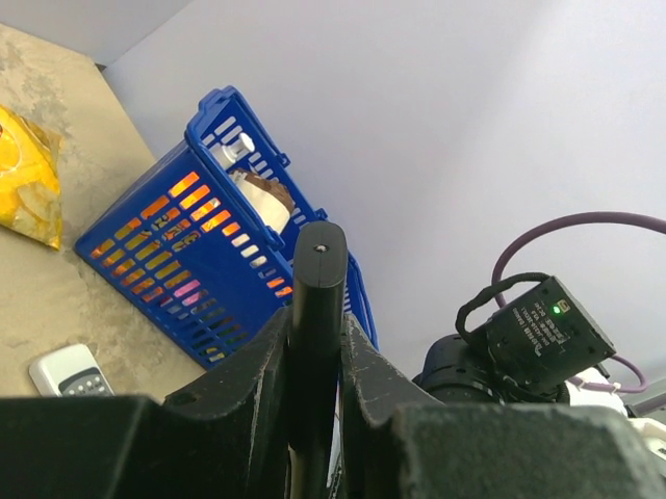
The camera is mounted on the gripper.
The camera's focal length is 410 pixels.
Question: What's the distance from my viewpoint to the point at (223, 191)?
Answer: roughly 40.0cm

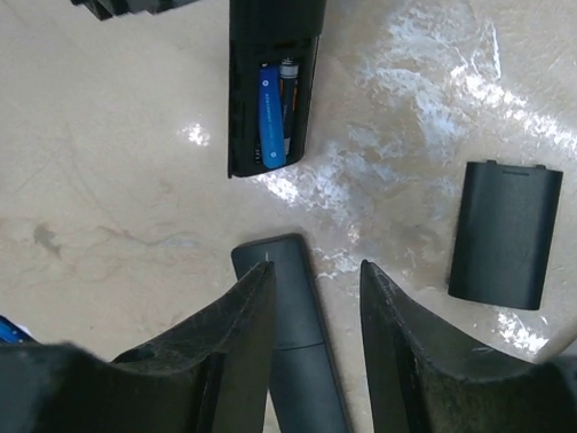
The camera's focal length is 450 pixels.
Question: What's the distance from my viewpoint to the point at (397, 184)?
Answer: roughly 20.8cm

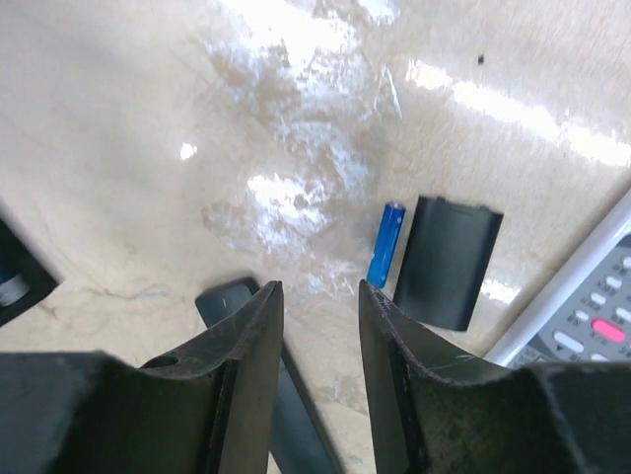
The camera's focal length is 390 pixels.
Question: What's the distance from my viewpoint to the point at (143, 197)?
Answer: roughly 22.2cm

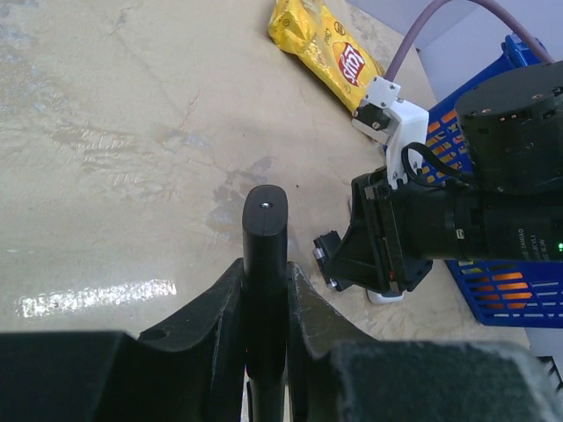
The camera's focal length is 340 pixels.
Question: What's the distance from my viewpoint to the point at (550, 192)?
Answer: roughly 19.8cm

